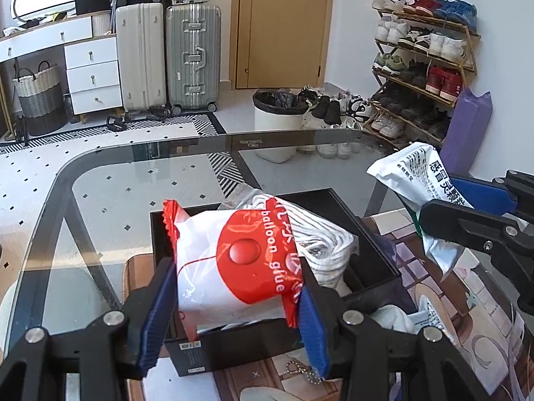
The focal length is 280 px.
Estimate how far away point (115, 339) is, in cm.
6.6
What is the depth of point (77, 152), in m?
1.377
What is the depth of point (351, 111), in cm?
188.9
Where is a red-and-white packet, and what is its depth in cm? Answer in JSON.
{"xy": [236, 257], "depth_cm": 10.6}
